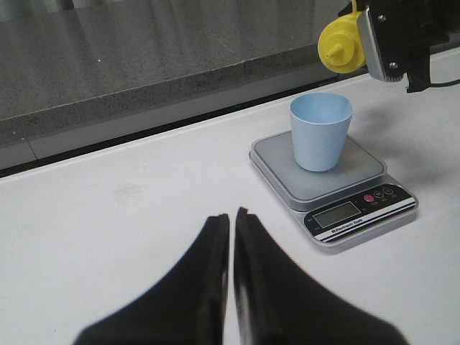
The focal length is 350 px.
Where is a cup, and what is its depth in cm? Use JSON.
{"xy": [320, 115], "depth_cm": 46.4}
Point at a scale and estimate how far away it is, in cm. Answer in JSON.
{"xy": [346, 205], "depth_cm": 43.3}
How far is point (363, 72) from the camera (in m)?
0.75
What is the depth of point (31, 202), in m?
0.52
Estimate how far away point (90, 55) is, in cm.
69.7
